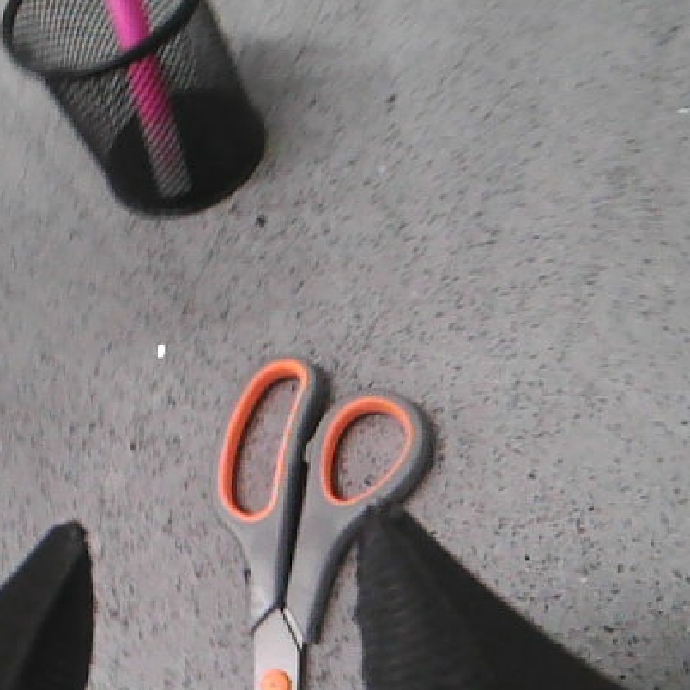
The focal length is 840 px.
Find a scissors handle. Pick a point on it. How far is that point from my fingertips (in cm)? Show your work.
Where the fingertips would meet: at (234, 577), depth ≈ 11.7 cm
Scissors handle: at (332, 514), depth ≈ 29.6 cm
Ahead = object depth - fingertip depth = 29.6 - 11.7 = 17.9 cm
Right of the fingertips ≈ 3.5 cm
Down from the fingertips ≈ 2.6 cm
Total distance = sqrt(ahead^2 + right^2 + down^2) = sqrt(17.9^2 + 3.5^2 + 2.6^2) = 18.4 cm
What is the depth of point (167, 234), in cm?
38.6
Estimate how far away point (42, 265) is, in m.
0.40
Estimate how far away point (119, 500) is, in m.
0.33
